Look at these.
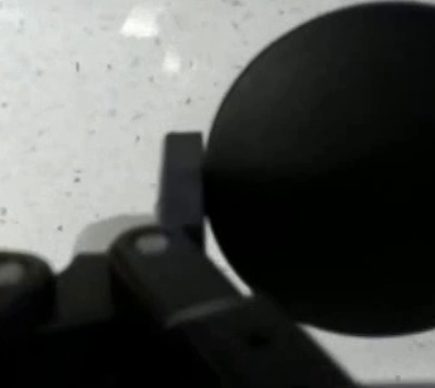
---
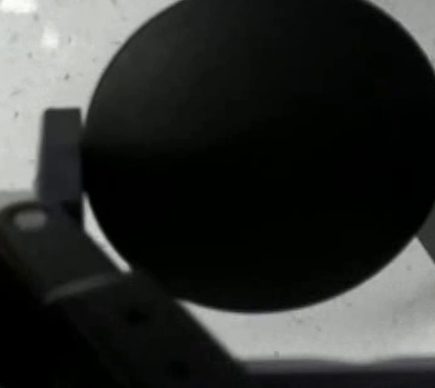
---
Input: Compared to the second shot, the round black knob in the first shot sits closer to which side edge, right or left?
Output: right
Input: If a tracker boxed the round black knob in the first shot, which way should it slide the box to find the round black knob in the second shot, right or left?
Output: left
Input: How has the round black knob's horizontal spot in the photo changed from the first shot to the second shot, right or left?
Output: left
